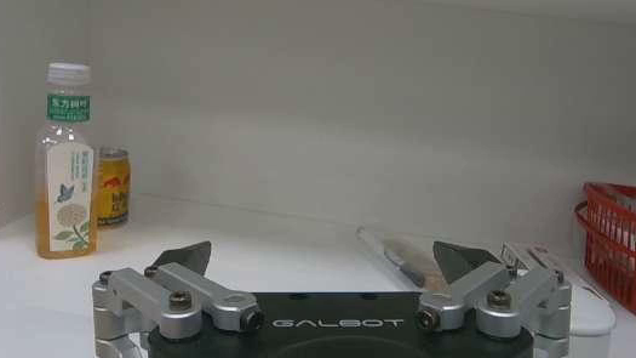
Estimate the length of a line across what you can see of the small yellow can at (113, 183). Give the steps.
True span ≈ 9.7 cm
Opposite edges: (112, 226), (115, 149)
Span in the image = √((115 - 112)² + (226 - 149)²) = 77 px
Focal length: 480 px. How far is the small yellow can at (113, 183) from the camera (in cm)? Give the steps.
Depth = focal length × true span / span in the image = 480 × 9.7 / 77 = 60.5 cm
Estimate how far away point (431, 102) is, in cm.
65.9
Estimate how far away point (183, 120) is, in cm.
70.1
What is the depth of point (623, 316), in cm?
52.6
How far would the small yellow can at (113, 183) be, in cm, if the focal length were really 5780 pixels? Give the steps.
Depth = focal length × true span / span in the image = 5780 × 9.7 / 77 = 728.1 cm
